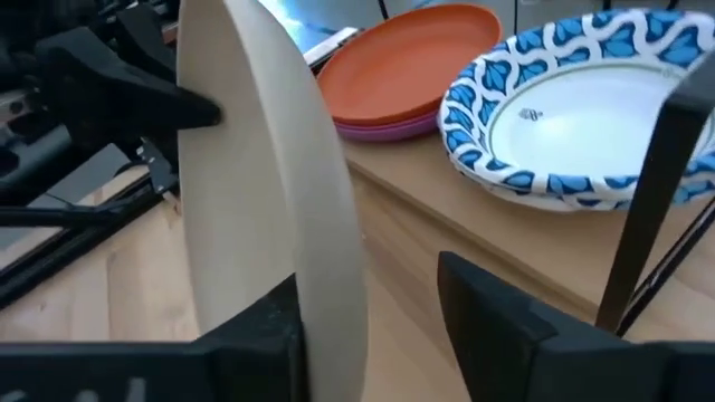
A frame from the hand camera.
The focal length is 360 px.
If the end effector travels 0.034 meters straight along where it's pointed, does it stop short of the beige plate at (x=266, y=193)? yes
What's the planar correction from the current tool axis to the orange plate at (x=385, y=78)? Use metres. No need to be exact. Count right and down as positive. [0.02, -0.04]
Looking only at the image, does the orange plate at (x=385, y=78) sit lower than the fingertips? no
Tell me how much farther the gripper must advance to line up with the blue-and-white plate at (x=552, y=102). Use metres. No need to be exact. 0.20
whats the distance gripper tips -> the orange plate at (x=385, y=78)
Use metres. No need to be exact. 0.33
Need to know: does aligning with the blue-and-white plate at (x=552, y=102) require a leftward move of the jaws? no
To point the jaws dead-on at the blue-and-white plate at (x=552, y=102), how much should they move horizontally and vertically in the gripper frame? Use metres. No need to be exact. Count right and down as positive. [0.15, -0.03]
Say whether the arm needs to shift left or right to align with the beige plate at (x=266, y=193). left
